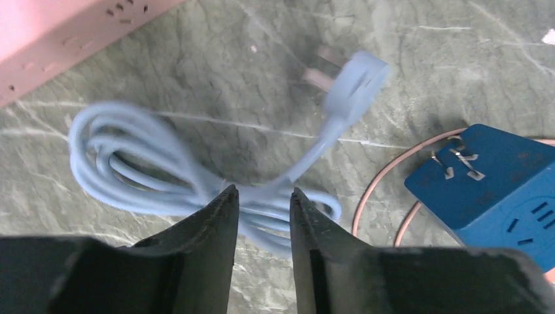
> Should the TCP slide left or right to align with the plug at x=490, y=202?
The plug at x=490, y=202? right.
